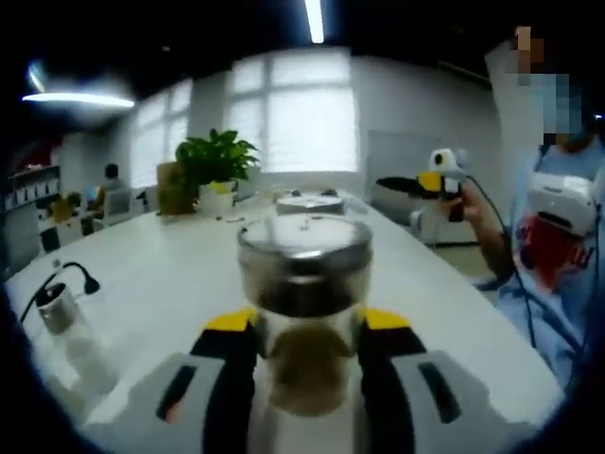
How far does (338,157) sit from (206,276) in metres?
2.198

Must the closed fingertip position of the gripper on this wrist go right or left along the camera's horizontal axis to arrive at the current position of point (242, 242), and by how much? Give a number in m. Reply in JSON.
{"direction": "left", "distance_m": 0.020}

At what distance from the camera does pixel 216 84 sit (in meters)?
2.076

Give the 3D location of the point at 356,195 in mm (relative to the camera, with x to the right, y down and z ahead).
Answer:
(581, -354, 2298)

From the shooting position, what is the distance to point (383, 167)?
6.192 feet

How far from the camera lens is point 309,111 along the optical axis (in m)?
2.115

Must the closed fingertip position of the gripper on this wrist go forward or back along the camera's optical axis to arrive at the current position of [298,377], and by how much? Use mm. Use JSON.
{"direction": "back", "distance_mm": 50}

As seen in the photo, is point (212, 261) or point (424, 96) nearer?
point (212, 261)

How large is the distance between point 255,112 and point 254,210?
1969mm

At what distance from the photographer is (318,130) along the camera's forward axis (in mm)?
2165

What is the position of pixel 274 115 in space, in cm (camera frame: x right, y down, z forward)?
(-41.6, -135.0, 216.2)

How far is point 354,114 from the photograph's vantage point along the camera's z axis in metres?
2.074

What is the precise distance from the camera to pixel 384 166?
1.884 meters

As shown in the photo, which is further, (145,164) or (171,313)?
(145,164)

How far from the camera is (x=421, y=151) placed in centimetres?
179.1

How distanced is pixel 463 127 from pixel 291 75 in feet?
8.173

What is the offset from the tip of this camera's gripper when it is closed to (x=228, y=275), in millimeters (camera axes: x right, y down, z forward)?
(-121, 28, 157)

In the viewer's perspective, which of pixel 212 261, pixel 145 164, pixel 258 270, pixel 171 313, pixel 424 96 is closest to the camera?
pixel 258 270

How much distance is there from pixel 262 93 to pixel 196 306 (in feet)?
8.688

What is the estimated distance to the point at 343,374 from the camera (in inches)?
3.19

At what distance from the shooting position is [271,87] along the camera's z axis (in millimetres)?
2062

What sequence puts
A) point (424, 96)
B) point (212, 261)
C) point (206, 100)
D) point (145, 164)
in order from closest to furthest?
point (212, 261), point (424, 96), point (206, 100), point (145, 164)

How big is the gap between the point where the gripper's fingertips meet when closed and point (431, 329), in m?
0.143

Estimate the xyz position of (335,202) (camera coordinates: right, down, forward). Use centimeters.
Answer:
(2.1, -1.7, 15.5)

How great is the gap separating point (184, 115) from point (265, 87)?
1334mm

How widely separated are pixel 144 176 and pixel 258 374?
152.36 inches

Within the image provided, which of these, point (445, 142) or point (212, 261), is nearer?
point (212, 261)
